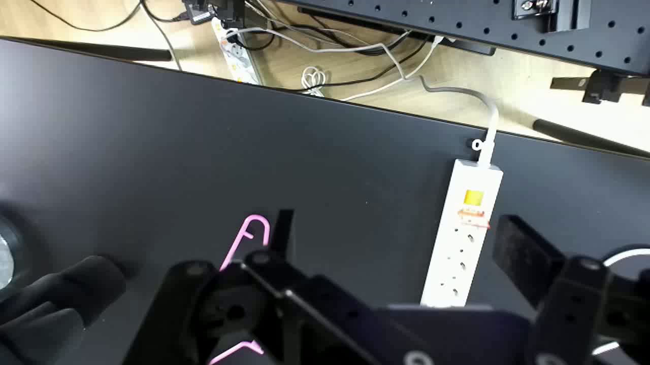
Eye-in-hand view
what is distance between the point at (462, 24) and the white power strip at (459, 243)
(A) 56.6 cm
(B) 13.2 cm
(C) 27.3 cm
C
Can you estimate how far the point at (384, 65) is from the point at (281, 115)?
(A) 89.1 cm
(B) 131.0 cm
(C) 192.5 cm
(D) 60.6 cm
A
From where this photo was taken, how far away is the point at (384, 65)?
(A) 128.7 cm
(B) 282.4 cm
A
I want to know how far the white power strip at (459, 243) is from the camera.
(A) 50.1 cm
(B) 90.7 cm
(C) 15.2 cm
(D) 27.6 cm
A
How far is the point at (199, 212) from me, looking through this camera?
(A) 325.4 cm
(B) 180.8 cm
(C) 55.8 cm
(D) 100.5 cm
C
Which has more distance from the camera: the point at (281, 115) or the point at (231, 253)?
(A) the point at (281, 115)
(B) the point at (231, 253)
B
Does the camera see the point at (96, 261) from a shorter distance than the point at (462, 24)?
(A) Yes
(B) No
B
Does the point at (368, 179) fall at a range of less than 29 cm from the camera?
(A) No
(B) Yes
A
